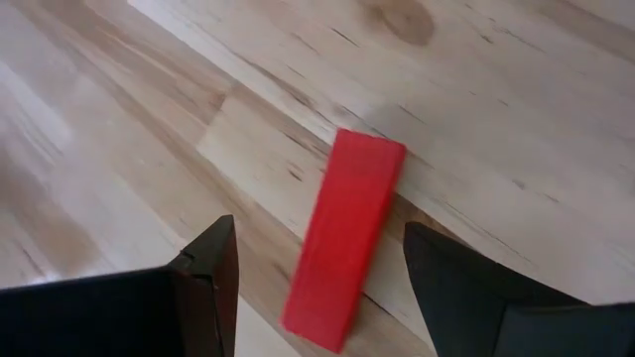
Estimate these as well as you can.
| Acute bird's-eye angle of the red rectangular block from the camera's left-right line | 72 deg |
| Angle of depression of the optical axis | 70 deg |
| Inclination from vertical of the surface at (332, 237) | 87 deg |
